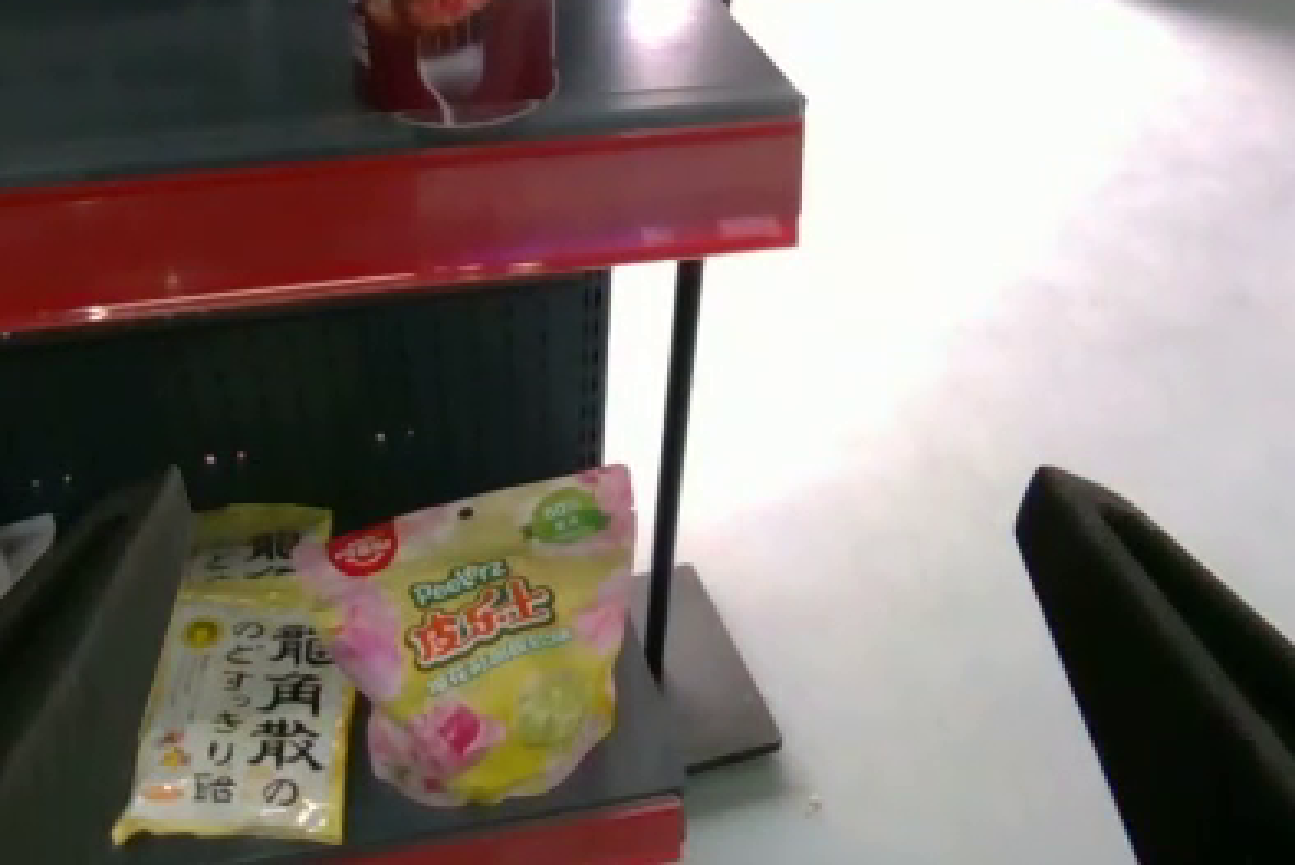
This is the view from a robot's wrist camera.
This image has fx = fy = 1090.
Please identify which of the red can located at (448, 4) and the yellow packet located at (471, 593) is nearest the camera. Return JSON.
=> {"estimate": "red can"}
Is the width of the yellow packet located at (471, 593) above 0.3 metres? Return JSON.
=> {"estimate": false}
